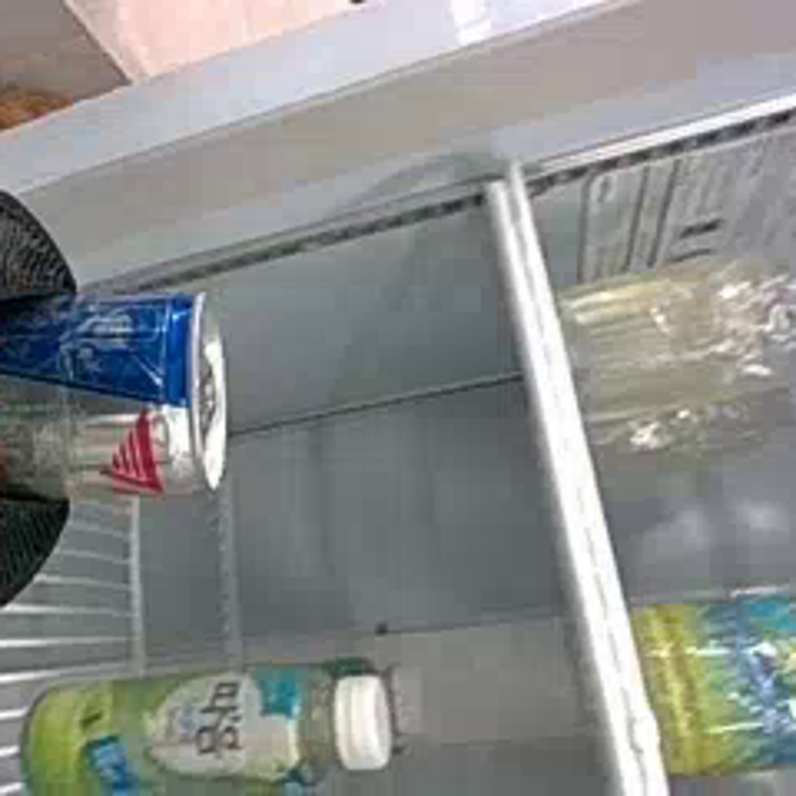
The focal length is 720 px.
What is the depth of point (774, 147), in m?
0.33
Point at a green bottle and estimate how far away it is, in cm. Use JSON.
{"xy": [257, 724], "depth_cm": 32.2}
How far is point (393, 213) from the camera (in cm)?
34.8
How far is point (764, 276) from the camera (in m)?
0.28
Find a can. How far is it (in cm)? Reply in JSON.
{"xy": [48, 396], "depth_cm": 15.3}
